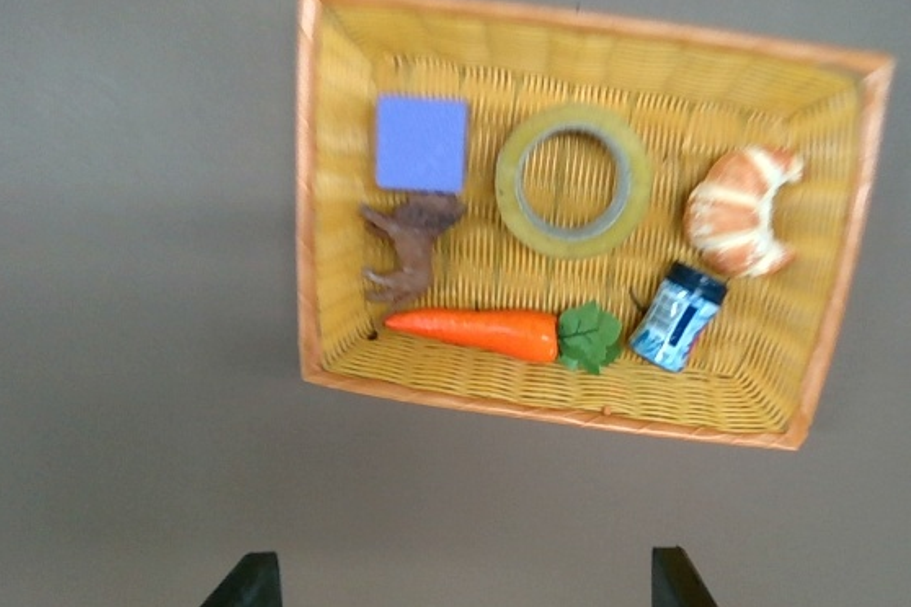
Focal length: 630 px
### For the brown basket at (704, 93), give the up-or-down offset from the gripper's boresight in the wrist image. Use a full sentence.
In end-effector coordinates, the vertical delta from the gripper's pointing axis to the brown basket is 19.6 centimetres up.

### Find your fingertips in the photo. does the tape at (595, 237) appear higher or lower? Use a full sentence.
The tape at (595, 237) is higher in the photo.

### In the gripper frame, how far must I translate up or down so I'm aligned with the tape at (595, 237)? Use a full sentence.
In the gripper's frame, the tape sits relative to its pointing line, up or down, at 9.2 centimetres up.

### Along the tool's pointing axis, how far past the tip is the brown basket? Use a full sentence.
Only counting the approach direction, the brown basket is forward of the fingertip plane by 32.0 centimetres.

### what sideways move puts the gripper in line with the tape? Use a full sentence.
Taken left-right from the claw, the tape is located 7.7 centimetres right.

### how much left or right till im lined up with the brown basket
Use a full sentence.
The left/right displacement of the brown basket relative to the tool tip is 15.6 centimetres right.

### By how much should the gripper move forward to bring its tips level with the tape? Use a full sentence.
To be level with the tape, the gripper must still advance 32.2 centimetres.

